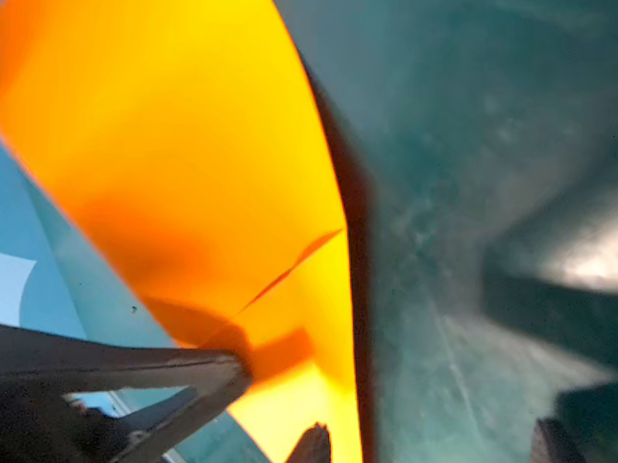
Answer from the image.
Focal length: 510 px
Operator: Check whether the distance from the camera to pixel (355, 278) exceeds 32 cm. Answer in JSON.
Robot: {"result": false}
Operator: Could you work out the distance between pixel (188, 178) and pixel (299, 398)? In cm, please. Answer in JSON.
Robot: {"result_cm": 7.4}
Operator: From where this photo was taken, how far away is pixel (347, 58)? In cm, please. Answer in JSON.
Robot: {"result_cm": 10.0}
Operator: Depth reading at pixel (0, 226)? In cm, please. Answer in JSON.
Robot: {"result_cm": 66.5}
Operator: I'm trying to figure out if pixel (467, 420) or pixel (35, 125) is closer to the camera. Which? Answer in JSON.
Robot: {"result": "pixel (467, 420)"}
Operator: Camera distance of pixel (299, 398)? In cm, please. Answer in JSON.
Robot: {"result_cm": 17.2}
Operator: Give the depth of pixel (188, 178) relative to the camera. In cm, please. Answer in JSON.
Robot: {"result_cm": 15.7}
